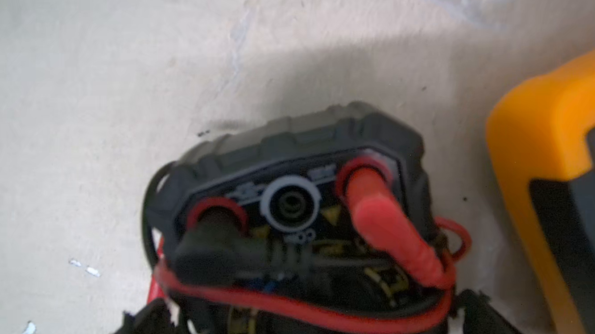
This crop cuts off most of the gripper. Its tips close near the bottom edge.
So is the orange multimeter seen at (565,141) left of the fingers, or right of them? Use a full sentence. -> Relative to the end effector, the orange multimeter seen at (565,141) falls on the right.
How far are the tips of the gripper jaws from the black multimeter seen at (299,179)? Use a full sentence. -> The straight-line distance between the gripper tips and the black multimeter seen at (299,179) is 51 mm.
